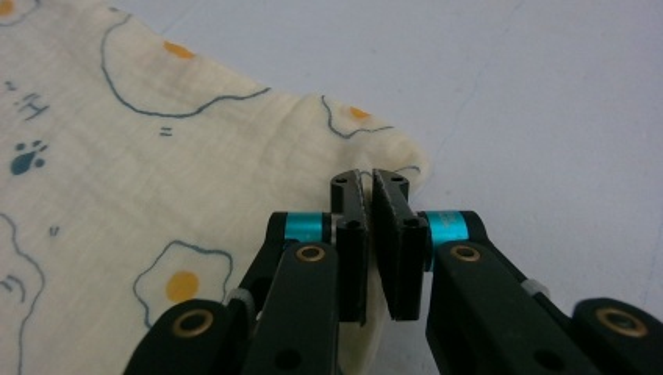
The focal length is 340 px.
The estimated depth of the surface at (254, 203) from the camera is 116 mm.
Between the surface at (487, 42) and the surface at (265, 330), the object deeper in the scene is the surface at (487, 42).
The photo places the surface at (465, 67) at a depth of 139 mm.
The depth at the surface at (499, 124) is 127 mm.
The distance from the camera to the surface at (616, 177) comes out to 116 mm.
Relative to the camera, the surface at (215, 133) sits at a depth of 129 mm.
